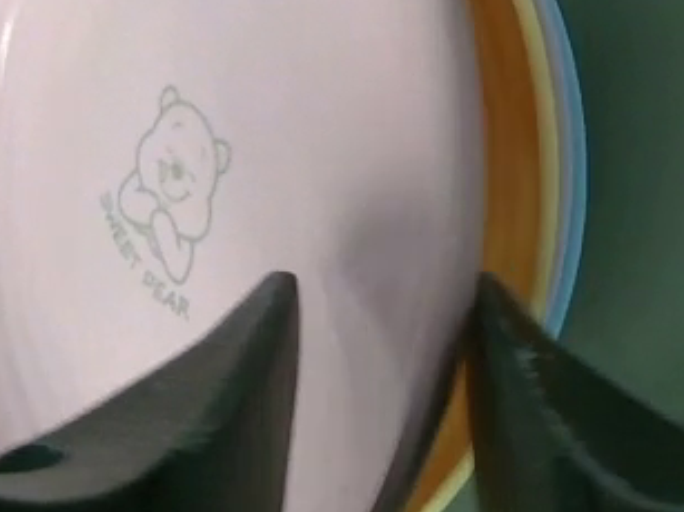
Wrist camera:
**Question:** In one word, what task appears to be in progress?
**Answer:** Grasping

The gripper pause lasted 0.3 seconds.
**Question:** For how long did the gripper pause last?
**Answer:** 0.3 seconds

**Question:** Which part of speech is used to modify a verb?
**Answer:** An adverb

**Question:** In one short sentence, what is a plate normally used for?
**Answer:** A plate is normally used for serving and holding food.

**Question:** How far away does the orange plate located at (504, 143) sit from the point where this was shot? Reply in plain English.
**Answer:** The estimated depth of the orange plate located at (504, 143) from the camera is 151 mm.

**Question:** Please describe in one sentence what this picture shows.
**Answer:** Two dark gripper fingers are positioned at the edge of a stack of differently coloured plates, the uppermost of which is pale pink with a bear drawing, against a dark green background.

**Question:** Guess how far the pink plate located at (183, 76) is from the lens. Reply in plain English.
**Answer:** Looking through the camera, the pink plate located at (183, 76) is about 189 mm away.

